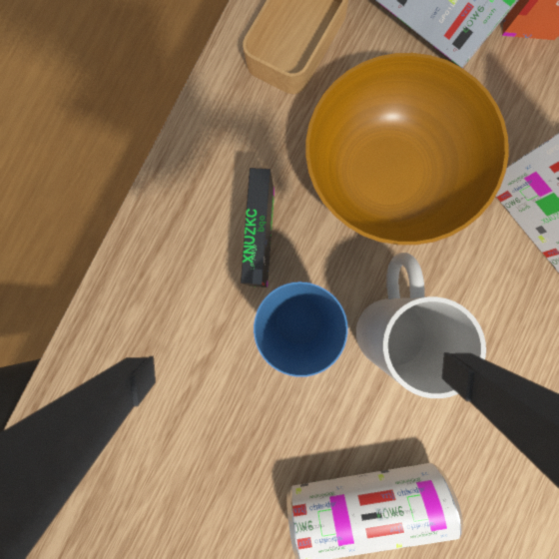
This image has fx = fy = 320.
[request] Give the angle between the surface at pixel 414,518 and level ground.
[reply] approx. 12 degrees
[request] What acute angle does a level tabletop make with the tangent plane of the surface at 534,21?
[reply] approx. 90 degrees
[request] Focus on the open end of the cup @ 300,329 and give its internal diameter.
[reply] approx. 6.2cm
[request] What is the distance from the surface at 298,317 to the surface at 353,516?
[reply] approx. 16.5cm
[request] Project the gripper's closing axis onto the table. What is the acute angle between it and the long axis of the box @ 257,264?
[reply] approx. 85 degrees
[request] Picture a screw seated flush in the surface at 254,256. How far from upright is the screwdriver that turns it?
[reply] approx. 0 degrees
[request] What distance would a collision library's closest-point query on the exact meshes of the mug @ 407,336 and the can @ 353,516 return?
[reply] approx. 7.9cm
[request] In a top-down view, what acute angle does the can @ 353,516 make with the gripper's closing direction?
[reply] approx. 10 degrees
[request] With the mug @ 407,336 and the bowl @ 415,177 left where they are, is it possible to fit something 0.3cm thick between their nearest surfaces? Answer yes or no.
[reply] yes
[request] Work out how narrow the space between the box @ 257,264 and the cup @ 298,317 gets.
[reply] approx. 1.4cm
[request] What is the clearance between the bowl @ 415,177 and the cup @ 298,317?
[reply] approx. 5.9cm
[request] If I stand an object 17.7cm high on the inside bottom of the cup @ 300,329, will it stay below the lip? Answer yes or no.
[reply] no
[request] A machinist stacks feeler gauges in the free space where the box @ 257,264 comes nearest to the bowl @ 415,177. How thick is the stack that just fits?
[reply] approx. 3.1cm
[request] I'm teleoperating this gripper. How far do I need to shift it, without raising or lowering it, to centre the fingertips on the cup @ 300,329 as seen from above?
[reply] approx. 0.5cm
